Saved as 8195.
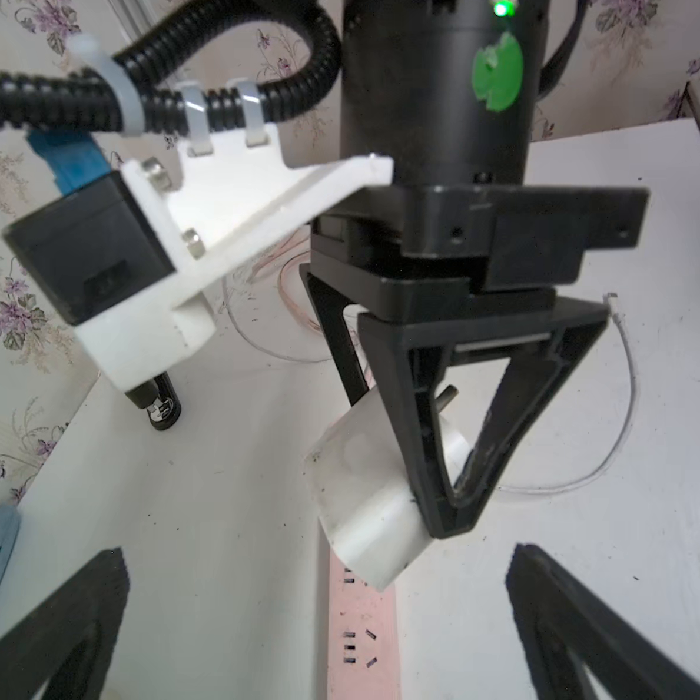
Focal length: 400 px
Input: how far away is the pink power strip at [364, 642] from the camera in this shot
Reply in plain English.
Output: Roughly 258 mm.
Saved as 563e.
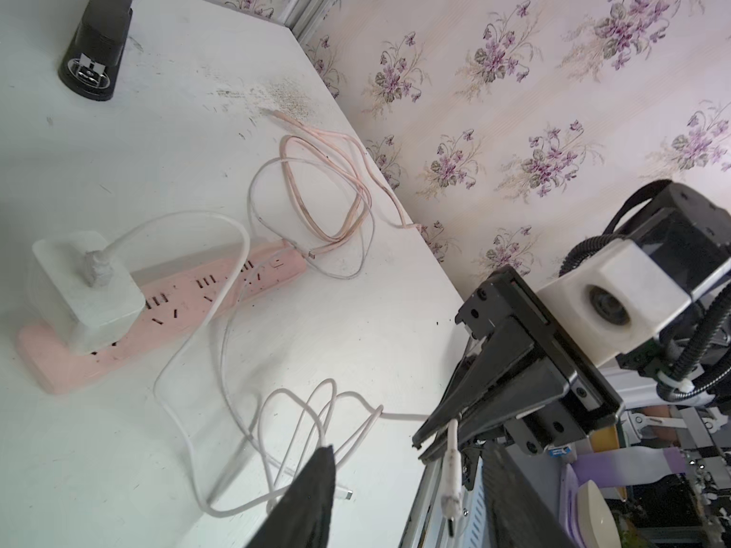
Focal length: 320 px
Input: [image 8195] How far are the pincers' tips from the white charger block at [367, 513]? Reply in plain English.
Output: My estimate: 43 mm.
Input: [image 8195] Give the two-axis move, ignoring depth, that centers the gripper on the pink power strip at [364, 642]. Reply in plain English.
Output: Approximately 29 mm right and 192 mm down.
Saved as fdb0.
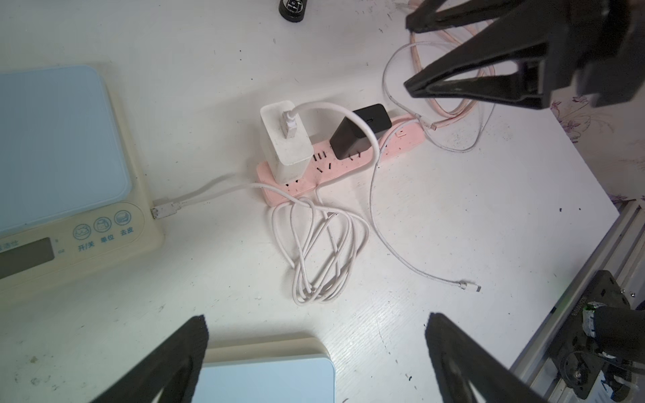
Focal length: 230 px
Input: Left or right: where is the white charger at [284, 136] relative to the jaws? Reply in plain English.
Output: Left, judging by the image.
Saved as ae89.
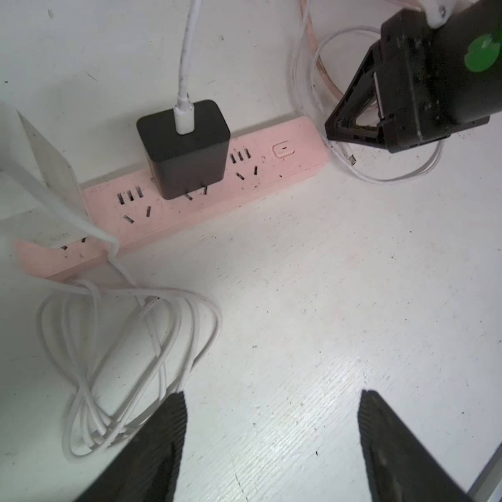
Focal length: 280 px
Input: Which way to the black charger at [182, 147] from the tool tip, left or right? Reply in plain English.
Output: Left, judging by the image.
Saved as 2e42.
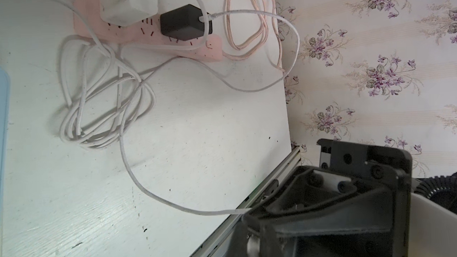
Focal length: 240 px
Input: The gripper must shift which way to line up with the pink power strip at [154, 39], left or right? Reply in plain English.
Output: I'm going with left.
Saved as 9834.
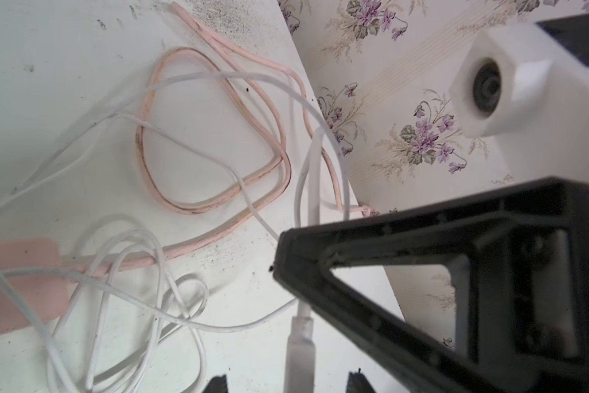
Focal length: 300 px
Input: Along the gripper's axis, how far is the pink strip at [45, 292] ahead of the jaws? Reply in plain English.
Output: That'd be 67 mm.
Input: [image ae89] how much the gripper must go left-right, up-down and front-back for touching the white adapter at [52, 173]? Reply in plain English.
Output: Should be 117 mm left, 53 mm up and 86 mm forward.
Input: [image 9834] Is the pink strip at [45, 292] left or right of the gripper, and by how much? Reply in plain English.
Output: Around 133 mm left.
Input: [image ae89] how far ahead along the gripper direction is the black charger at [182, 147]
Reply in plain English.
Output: 103 mm in the pointing direction.
